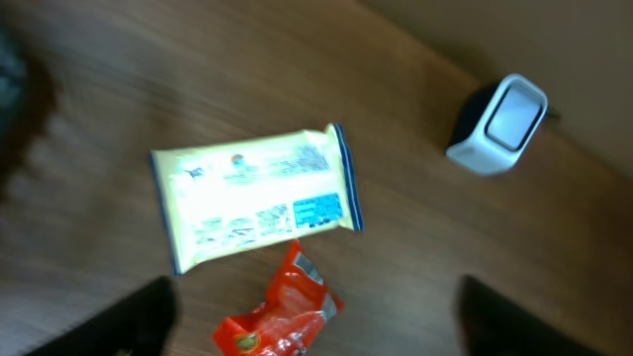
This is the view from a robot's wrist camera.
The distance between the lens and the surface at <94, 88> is 34.6 cm.
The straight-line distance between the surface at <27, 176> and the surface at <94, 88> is 11.2 cm.
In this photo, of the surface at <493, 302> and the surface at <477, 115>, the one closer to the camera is the surface at <493, 302>.
